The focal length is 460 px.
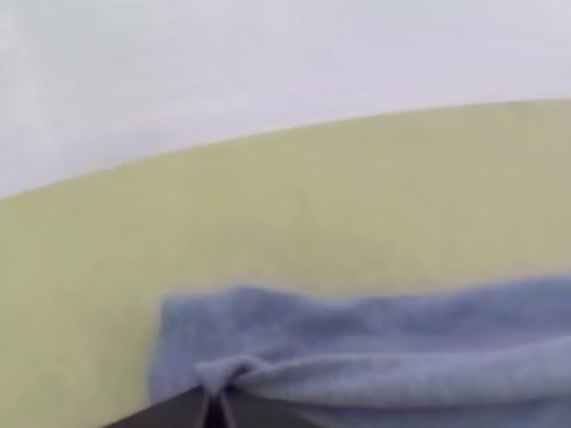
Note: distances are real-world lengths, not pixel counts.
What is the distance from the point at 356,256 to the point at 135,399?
0.158 metres

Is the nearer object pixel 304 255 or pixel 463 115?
pixel 304 255

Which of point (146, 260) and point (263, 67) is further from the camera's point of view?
point (263, 67)

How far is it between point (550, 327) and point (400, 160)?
0.546ft

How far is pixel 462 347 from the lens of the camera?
0.244 metres

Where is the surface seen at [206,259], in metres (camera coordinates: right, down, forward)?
(-0.047, 0.027, 0.270)

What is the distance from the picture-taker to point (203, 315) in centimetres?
21.2

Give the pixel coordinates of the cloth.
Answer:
(456, 375)

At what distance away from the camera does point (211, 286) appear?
0.850 ft

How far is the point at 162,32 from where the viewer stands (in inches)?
14.73

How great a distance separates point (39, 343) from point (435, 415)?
0.219 metres

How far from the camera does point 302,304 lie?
0.230 meters

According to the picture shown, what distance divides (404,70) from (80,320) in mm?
453

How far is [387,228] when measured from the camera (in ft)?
1.004

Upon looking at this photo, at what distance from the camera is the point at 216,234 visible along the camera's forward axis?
0.283 m

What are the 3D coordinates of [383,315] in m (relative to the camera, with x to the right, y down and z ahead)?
(0.055, 0.054, 0.246)

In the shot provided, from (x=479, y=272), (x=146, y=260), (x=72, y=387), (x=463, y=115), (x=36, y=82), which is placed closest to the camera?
(x=72, y=387)

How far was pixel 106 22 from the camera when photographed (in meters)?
0.342
